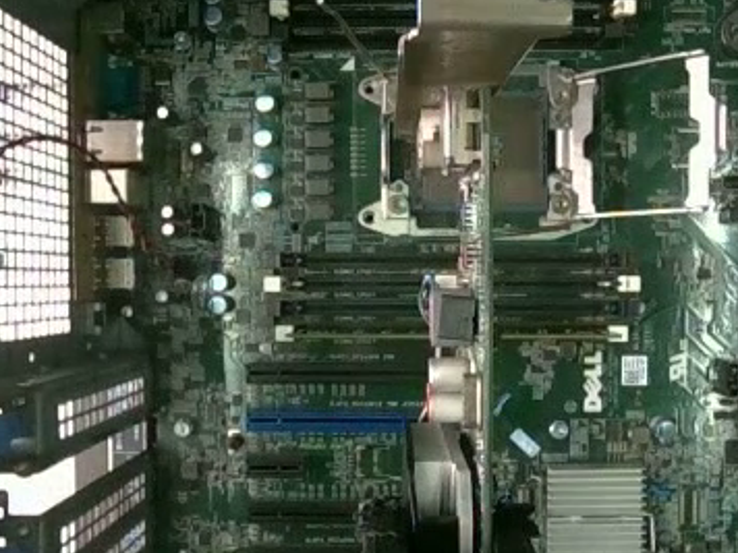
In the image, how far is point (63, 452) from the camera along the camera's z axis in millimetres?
274

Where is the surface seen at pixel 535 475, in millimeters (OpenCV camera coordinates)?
(73, 87, 351)

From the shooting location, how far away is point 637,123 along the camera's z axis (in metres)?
0.350

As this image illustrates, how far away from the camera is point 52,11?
30.7 centimetres

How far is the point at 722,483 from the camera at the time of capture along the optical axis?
13.59 inches

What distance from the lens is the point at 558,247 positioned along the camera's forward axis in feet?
1.151

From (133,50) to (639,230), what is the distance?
23.4 cm

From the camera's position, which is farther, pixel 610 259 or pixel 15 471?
pixel 610 259

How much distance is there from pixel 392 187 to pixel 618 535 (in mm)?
179

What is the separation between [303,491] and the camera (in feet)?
1.176

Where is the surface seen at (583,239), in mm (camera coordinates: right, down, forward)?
(93, -16, 350)

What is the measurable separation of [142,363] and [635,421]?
0.214 metres

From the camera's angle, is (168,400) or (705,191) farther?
(168,400)

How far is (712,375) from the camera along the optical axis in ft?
1.134

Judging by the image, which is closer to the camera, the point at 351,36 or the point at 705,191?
the point at 705,191

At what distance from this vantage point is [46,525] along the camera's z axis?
26.1 centimetres

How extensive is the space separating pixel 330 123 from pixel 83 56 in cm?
10.4

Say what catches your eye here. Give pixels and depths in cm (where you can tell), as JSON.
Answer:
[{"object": "gpu", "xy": [452, 411]}, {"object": "CPU socket", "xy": [542, 139], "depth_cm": 34.9}]
